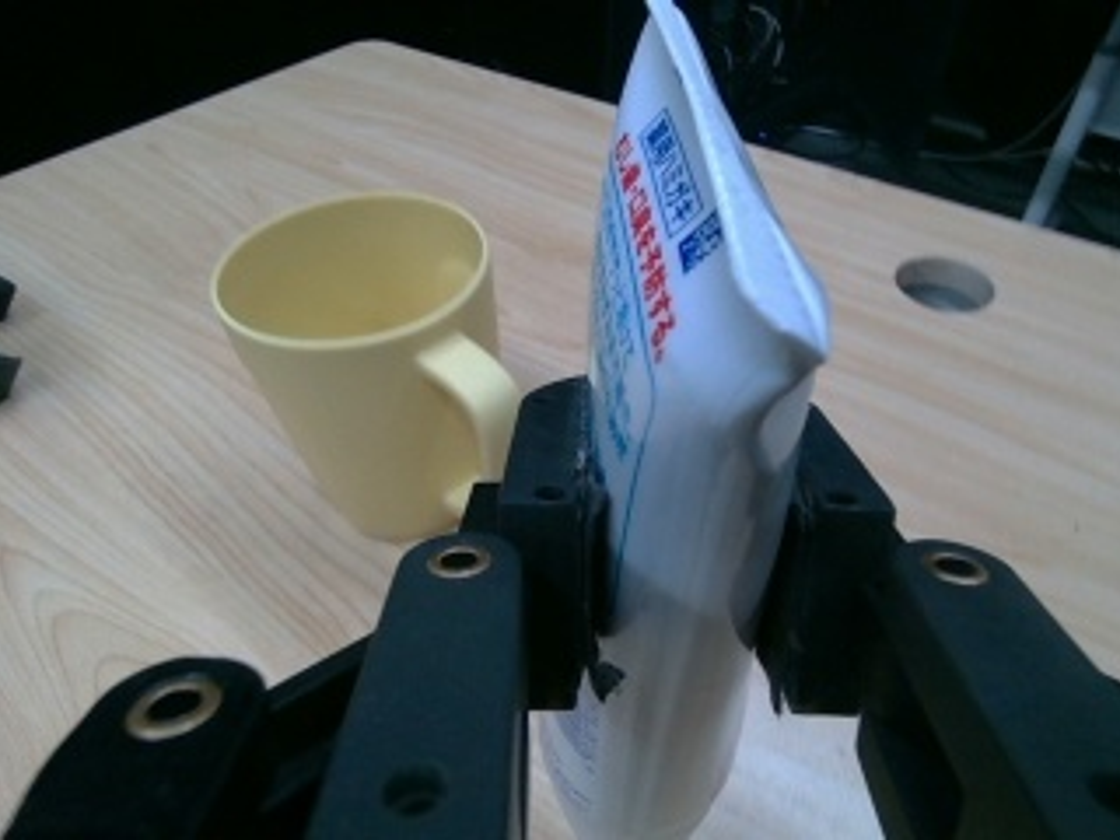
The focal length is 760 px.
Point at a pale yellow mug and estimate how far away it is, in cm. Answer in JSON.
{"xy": [358, 351], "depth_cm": 20.8}
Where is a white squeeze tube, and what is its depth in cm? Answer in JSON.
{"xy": [694, 351], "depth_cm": 6.5}
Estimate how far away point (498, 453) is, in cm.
21.3
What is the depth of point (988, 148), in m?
1.817
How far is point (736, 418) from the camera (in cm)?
6.3
